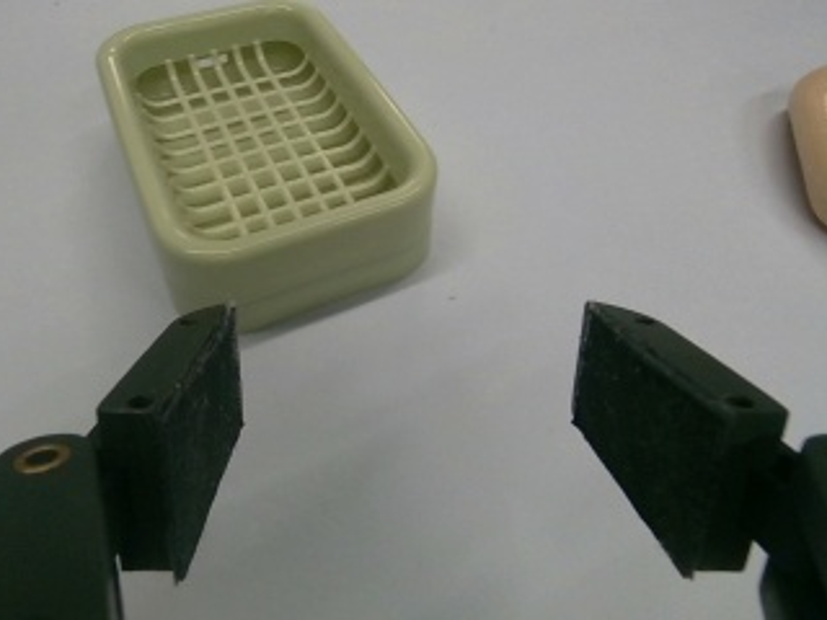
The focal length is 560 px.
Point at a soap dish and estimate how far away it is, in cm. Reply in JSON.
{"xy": [267, 156], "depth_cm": 18.6}
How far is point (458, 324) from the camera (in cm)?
17.0
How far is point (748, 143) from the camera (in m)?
0.22
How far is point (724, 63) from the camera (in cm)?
25.2
